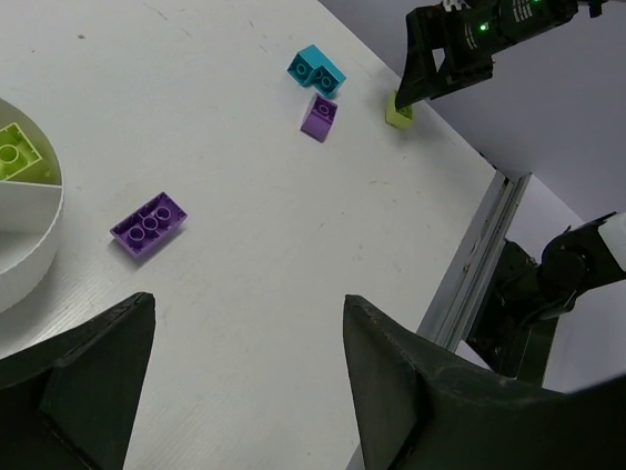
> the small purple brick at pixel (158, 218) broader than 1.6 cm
Yes.
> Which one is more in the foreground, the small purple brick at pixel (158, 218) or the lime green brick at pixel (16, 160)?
The lime green brick is in front.
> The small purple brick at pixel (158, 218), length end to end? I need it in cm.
6.1 cm, roughly.
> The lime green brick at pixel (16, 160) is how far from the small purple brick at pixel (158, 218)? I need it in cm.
It's about 12.8 cm.
